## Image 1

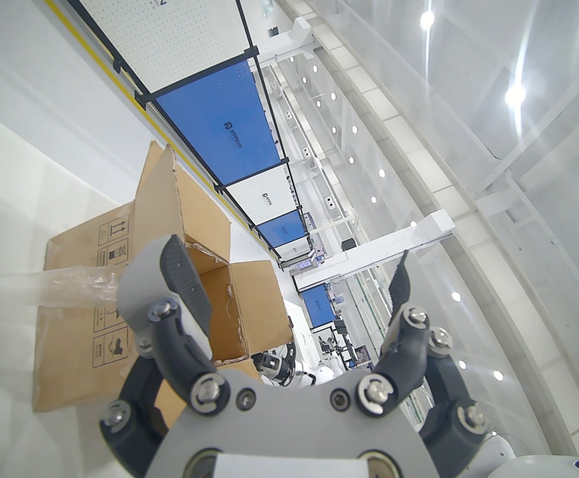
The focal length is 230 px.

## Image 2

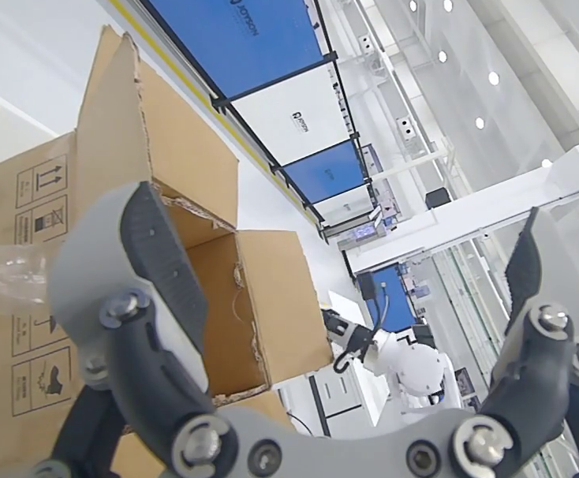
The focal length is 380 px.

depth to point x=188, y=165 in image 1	2.7 m
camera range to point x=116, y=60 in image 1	1.7 m
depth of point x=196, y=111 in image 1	2.3 m
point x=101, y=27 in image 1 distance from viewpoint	1.5 m
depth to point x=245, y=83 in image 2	3.2 m
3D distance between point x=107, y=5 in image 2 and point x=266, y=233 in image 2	2.2 m
